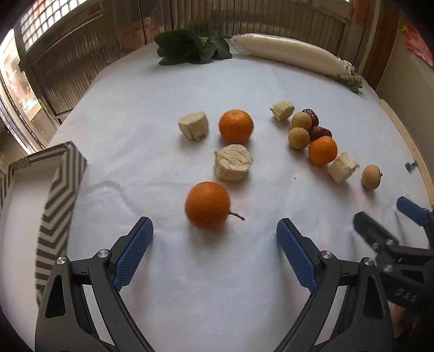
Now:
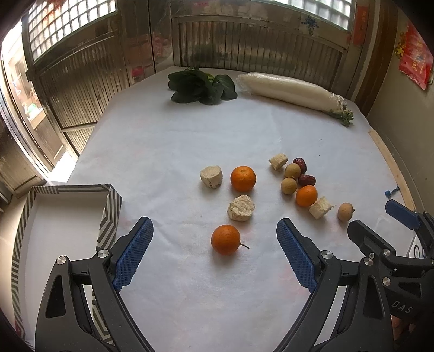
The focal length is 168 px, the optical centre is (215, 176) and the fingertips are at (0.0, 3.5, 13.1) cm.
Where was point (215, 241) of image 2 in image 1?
[190, 206]
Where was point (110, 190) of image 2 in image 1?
[69, 147]
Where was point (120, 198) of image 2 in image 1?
[83, 160]
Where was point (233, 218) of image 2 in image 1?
[221, 176]
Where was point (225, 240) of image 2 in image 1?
[203, 204]
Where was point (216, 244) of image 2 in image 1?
[192, 211]
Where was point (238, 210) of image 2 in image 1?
[228, 162]
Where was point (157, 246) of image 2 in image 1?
[115, 216]
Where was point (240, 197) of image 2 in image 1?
[230, 146]
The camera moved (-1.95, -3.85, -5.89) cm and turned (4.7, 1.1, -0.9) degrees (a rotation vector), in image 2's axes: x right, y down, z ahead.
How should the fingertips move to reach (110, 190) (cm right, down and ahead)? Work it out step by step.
In image 1: (69, 147)
Lens distortion: too large to triangulate
Depth by eye ~ 17.5 cm
Right of the camera ~ -12.8 cm
Down from the camera ~ 1.6 cm
From the fingertips = (right, down, depth) - fingertips = (-12.8, 1.6, 17.5) - (0.0, 3.5, 13.1) = (-12.8, -1.9, 4.4) cm
Between the fingers? no
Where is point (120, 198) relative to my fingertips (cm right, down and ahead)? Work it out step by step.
In image 1: (83, 160)
Lens distortion: too large to triangulate
Depth by eye ~ 20.1 cm
Right of the camera ~ -13.0 cm
Down from the camera ~ 2.9 cm
From the fingertips = (right, down, depth) - fingertips = (-13.0, 2.9, 20.1) - (0.0, 3.5, 13.1) = (-13.0, -0.6, 7.0) cm
Between the fingers? no
